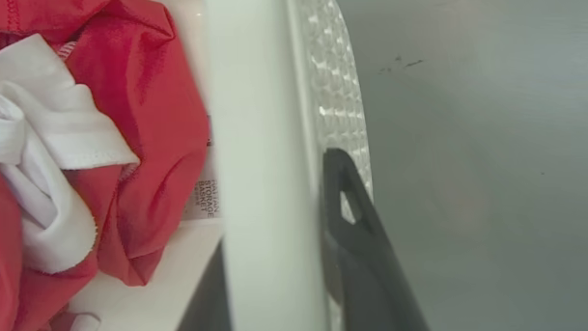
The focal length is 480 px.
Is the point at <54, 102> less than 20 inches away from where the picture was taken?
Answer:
yes
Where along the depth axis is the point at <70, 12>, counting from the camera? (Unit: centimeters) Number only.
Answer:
20.7
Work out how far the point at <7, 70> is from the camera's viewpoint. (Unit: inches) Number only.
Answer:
7.3
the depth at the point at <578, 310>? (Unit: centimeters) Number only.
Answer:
27.1
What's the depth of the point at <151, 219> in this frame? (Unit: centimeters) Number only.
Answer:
22.6
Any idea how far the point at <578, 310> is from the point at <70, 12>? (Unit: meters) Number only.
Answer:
0.311
